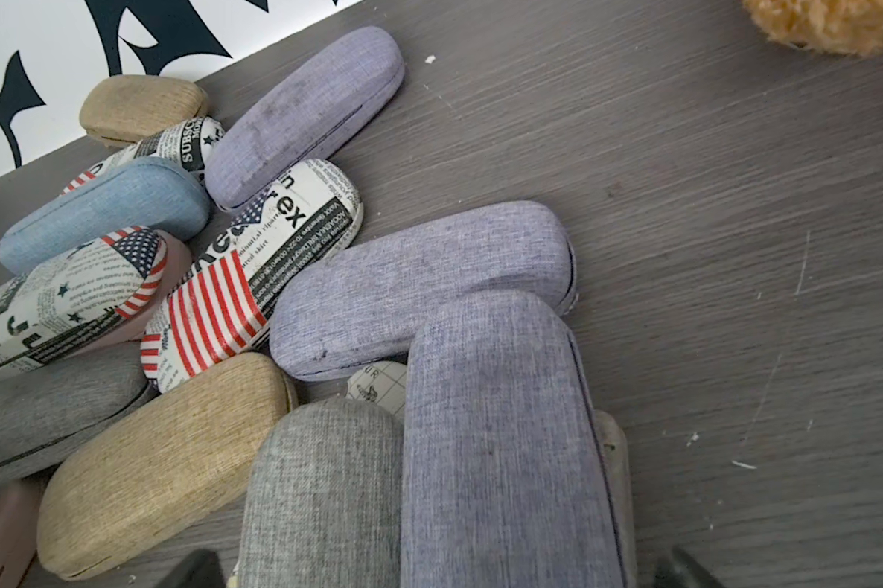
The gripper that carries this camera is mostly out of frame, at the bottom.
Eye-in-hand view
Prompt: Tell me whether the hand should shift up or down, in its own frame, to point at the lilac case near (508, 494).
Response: For pointing at the lilac case near (508, 494), the required vertical shift in gripper coordinates is down.

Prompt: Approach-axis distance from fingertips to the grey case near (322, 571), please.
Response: The approach-axis offset between the TCP and the grey case near (322, 571) is 1.6 in.

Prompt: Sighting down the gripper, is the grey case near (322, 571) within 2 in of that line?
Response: Nope

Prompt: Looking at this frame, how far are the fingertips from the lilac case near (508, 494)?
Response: Measured at the fingertips, my distance to the lilac case near (508, 494) is 2.2 in.

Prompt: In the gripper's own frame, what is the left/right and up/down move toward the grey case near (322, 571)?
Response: The alignment correction needed for the grey case near (322, 571) in the gripper's frame is 1.5 in to the left and 2.2 in down.

